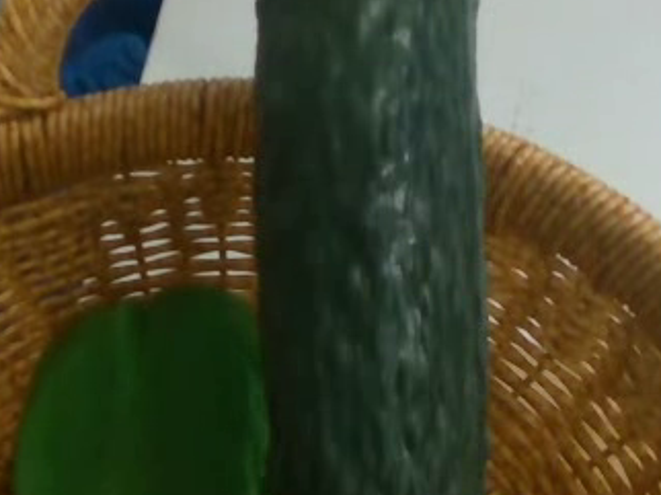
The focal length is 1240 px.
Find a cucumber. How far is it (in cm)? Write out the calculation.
Location: (368, 118)
Edges: (263, 354), (485, 351)
Size in the image = sqrt((485 - 263)^2 + (354 - 351)^2) = 222 px
Physical size: about 2.8 cm
Depth = focal length * physical size / size in the image = 1240 * 2.8 / 222 = 15.6 cm
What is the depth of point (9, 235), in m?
0.316
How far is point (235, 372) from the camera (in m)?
0.267
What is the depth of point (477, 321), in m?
0.154
